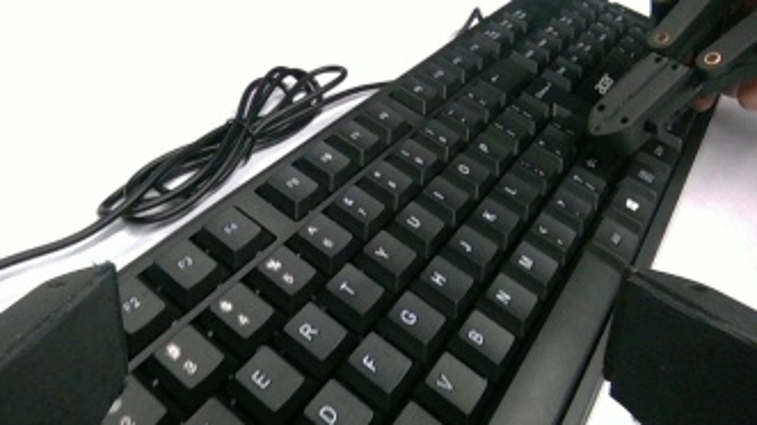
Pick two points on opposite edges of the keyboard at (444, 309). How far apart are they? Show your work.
Actual size ~ 12.9 cm
Endpoints: (209, 210), (591, 371)
Apparent size = sqrt((591 - 209)**2 + (371 - 210)**2) = 415 px
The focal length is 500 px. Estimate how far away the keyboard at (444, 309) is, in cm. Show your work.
Distance = focal length * actual size / apparent size = 500 * 12.9 / 415 = 15.5 cm
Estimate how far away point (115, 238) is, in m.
0.173
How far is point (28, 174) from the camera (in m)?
0.186
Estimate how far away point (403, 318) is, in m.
0.145
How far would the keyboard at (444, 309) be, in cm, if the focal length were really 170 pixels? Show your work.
Distance = focal length * actual size / apparent size = 170 * 12.9 / 415 = 5.3 cm
